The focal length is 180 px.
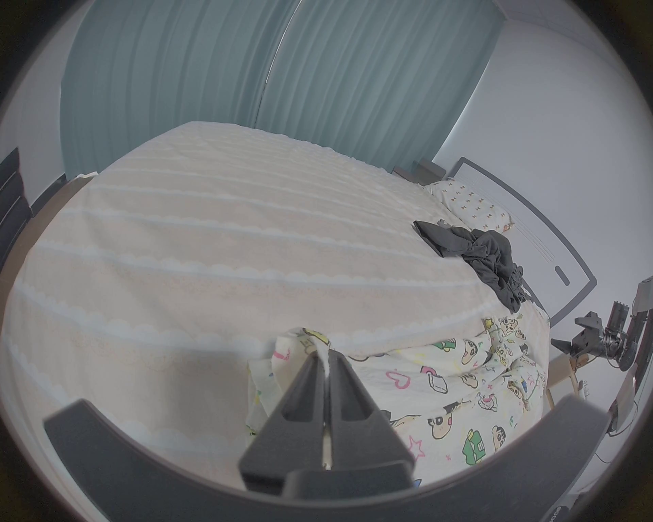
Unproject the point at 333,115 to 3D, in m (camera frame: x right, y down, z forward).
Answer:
(0.056, -1.023, 1.017)

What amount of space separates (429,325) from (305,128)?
133.9 centimetres

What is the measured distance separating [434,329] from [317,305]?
17.9 cm

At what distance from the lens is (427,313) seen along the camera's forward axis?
0.24 meters

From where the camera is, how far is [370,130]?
3.854 feet

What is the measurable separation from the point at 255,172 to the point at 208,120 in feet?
3.31

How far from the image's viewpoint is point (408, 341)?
0.19 meters

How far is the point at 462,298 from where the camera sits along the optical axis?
1.041 ft

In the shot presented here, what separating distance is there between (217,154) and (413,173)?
1845 mm

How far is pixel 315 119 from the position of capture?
1.02 m

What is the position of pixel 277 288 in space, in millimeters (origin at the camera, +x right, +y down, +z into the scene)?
(-51, 29, 185)

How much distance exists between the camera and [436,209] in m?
0.89

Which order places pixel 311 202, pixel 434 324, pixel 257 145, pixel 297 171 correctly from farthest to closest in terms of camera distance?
pixel 257 145
pixel 297 171
pixel 311 202
pixel 434 324

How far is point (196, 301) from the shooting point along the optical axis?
14.0 centimetres

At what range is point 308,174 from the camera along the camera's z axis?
47.0 centimetres

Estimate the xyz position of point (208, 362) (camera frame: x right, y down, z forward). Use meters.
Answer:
(-0.092, 0.080, 0.111)

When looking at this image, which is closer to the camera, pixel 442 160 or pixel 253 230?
pixel 253 230

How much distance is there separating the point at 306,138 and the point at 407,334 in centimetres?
134.7

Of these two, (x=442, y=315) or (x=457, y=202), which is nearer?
(x=442, y=315)

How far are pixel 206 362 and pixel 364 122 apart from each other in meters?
1.56

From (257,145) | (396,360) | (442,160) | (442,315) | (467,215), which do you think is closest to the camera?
(396,360)

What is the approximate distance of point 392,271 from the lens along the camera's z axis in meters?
0.29
